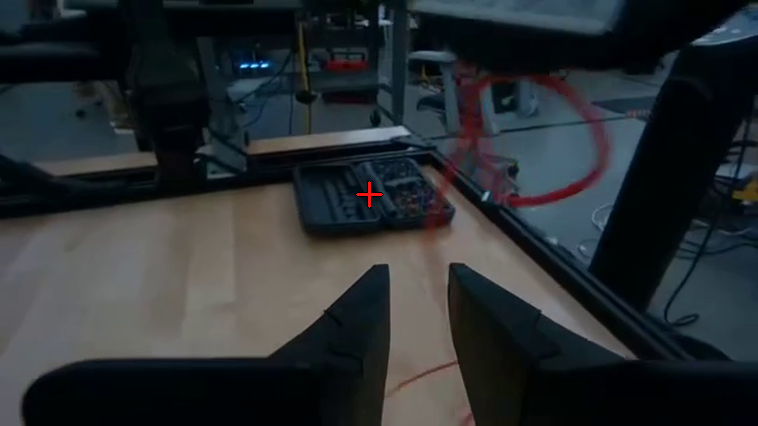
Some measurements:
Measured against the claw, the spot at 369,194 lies left.
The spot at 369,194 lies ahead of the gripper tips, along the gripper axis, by 368 millimeters.
